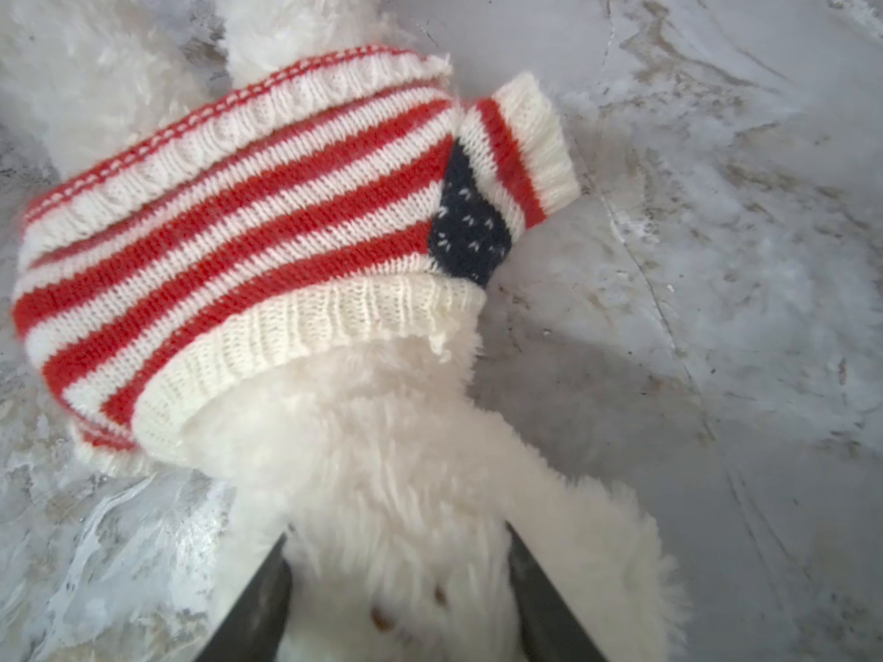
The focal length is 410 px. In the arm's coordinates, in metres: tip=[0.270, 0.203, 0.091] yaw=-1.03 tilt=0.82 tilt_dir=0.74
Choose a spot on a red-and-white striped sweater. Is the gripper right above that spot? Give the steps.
Red-and-white striped sweater: pixel (317, 219)
Where the gripper would land: (393, 545)
Error right in the image ≈ -0.022 m
Error up in the image ≈ 0.081 m
Image right, in the arm's axes = (cos(yaw), sin(yaw)) = (cos(-1.03), sin(-1.03)) = (0.515, -0.857)
Image up, in the arm's axes = (-sin(yaw), cos(yaw)) = (0.857, 0.515)
Move = error right × image right + error up × image up = -0.022 × (0.515, -0.857) + 0.081 × (0.857, 0.515) = (0.058, 0.061) m
Goal = tip + move = (0.270, 0.203) + (0.058, 0.061) = (0.328, 0.264) m
Distance to move = √(0.058² + 0.061²) = 0.084 m
Lined up (within 0.02 m)? 0.084 ≥ 0.02, so no
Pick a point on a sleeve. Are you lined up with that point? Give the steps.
Sleeve: pixel (511, 178)
Where the gripper would land: (393, 545)
Error right in the image ≈ 0.037 m
Error up in the image ≈ 0.099 m
Image right, in the arm's axes = (cos(yaw), sin(yaw)) = (cos(-1.03), sin(-1.03)) = (0.515, -0.857)
Image up, in the arm's axes = (-sin(yaw), cos(yaw)) = (0.857, 0.515)
Move = error right × image right + error up × image up = 0.037 × (0.515, -0.857) + 0.099 × (0.857, 0.515) = (0.104, 0.019) m
Goal = tip + move = (0.270, 0.203) + (0.104, 0.019) = (0.374, 0.222) m
Distance to move = √(0.104² + 0.019²) = 0.106 m
Lined up (within 0.02 m)? 0.106 ≥ 0.02, so no
